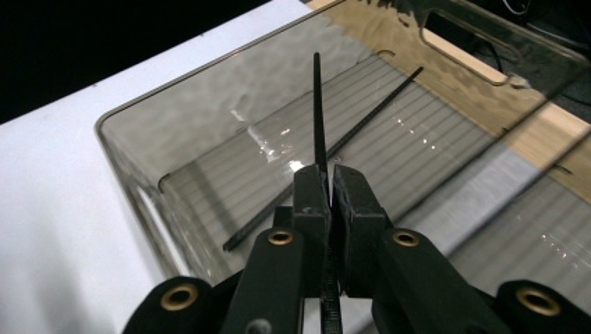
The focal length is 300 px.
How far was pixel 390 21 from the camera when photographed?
281mm

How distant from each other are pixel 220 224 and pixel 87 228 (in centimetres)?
10.3

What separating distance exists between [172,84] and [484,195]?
0.231 meters

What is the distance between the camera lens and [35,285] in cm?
20.7

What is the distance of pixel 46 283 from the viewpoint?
0.681 ft

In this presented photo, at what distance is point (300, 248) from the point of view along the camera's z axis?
66 millimetres

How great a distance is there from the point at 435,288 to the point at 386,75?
26.6 centimetres

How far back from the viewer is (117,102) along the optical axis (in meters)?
0.296

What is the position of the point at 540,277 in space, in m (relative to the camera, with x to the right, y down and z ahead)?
(0.152, 0.069, 0.187)

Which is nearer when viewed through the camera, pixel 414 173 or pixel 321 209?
pixel 321 209

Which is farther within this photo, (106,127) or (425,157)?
(425,157)

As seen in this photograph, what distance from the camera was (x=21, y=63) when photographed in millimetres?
344

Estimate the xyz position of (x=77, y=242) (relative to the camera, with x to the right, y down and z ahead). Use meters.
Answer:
(-0.161, 0.056, 0.222)

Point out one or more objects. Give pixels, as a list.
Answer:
- thin black chopstick [318,110]

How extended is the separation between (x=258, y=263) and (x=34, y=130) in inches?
13.02

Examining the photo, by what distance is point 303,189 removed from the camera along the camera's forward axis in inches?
3.44

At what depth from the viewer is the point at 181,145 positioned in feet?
0.772

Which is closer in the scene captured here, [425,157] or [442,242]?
[442,242]
